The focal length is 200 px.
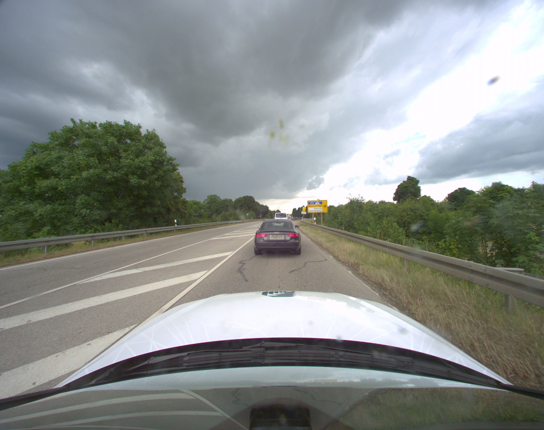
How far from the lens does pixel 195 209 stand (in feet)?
255

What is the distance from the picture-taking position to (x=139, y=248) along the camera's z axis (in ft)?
32.6

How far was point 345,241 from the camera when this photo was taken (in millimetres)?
9512

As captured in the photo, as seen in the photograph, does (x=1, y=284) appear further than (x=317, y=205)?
No

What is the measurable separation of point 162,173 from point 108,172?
3.55m

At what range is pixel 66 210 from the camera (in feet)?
42.3

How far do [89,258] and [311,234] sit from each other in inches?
456

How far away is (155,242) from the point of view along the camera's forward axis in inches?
486

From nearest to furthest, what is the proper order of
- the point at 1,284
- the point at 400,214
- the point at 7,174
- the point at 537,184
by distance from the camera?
the point at 1,284 < the point at 7,174 < the point at 400,214 < the point at 537,184

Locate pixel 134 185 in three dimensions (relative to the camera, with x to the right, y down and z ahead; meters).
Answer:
(-9.87, -1.98, 14.24)

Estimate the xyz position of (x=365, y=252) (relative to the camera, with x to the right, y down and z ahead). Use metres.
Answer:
(2.92, 1.26, 6.63)

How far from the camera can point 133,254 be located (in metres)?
8.30

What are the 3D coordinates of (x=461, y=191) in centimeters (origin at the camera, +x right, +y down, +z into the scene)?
(5420, -640, 5927)

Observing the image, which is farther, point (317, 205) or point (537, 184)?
point (537, 184)

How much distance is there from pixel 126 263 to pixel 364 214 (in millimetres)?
13681

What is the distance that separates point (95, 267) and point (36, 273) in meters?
1.27

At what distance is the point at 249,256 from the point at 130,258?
4408 millimetres

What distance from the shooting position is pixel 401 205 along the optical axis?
26.4 m

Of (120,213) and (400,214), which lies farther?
(400,214)

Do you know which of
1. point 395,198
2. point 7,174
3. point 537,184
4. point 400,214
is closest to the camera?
point 7,174

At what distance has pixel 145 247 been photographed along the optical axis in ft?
33.6

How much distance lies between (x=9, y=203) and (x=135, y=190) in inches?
272

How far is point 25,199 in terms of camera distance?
13.4 m
